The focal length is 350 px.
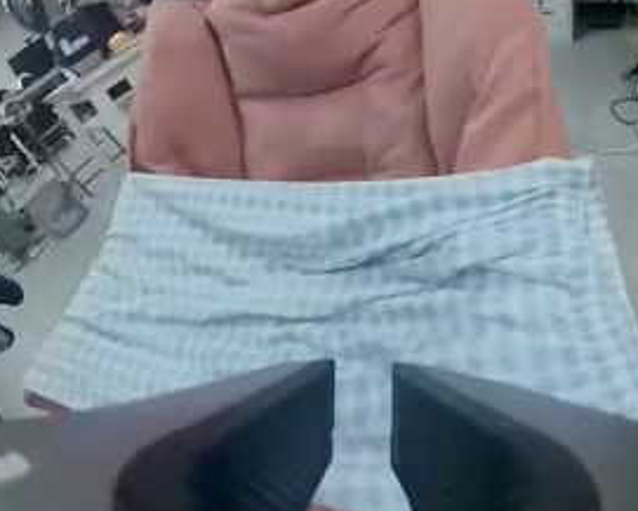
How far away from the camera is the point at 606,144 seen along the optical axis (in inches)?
37.16

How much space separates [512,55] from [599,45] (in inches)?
72.98

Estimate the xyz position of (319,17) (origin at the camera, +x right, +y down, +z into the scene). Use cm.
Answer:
(-0.9, -34.6, 44.7)

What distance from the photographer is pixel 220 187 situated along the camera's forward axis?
44.7cm

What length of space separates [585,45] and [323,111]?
181.6 centimetres

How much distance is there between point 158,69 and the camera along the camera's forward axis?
0.540m

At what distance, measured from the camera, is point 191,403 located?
7.2cm

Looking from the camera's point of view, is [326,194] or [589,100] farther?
[589,100]

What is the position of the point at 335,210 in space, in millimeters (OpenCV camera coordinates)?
(17, -46, 365)

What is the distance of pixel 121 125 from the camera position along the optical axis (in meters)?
1.085

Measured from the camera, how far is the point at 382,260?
0.317 meters

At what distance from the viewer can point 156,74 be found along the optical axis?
54.0 centimetres

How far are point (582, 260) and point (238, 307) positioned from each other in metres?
0.326

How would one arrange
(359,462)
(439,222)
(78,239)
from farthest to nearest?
(78,239) > (439,222) > (359,462)

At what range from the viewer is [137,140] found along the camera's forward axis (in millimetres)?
545

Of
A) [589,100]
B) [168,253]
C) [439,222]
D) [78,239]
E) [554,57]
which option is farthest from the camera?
[78,239]

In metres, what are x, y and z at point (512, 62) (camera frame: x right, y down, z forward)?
(0.183, -0.181, 0.274)

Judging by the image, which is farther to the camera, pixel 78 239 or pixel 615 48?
pixel 78 239

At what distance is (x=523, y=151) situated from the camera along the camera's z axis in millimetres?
270

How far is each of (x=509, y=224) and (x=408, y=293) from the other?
0.101m

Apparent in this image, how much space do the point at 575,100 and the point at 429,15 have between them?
1244mm

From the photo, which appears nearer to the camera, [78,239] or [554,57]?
[554,57]

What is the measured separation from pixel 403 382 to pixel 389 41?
482 mm
